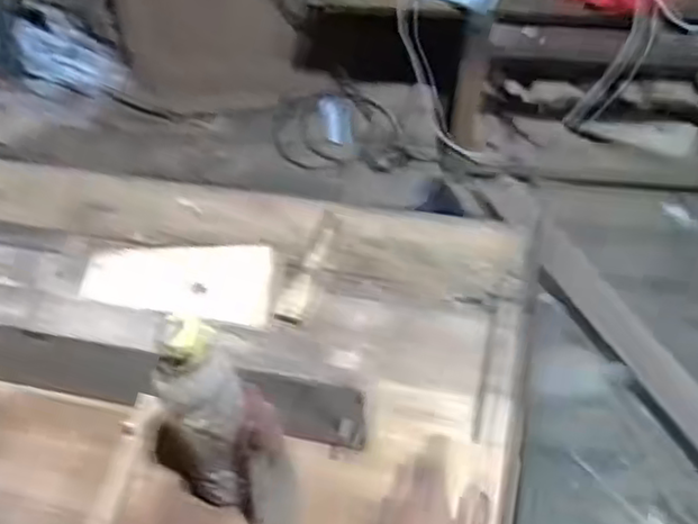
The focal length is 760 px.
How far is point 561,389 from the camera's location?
1.756 m

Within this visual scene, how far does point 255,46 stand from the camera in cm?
251.9

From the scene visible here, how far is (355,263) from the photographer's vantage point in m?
0.861

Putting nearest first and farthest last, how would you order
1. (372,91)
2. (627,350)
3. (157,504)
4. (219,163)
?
(157,504) → (627,350) → (219,163) → (372,91)

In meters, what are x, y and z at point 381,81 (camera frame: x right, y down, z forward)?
(0.107, -0.602, 2.551)

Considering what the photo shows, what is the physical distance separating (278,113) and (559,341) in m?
1.339

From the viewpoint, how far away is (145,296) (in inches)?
31.35

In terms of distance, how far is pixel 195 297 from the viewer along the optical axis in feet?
2.600

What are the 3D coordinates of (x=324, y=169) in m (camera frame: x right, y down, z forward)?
(-0.078, -0.287, 2.357)

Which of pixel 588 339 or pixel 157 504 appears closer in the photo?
pixel 157 504

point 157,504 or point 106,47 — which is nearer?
point 157,504

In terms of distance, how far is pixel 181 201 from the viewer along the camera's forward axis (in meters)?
0.911

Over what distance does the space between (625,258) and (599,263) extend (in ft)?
0.235

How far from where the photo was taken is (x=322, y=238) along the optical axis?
2.757 feet

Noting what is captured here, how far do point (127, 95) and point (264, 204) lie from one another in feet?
6.608

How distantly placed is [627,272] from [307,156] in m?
1.004

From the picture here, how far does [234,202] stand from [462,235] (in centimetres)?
27.6

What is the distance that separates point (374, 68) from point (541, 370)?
121.9cm

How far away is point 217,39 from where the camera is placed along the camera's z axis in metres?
2.516

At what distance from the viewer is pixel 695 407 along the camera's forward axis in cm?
181.9

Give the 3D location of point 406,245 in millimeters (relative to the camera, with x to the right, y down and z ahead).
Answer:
(64, -18, 859)

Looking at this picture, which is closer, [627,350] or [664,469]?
[664,469]

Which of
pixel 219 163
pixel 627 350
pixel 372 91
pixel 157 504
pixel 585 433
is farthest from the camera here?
pixel 372 91
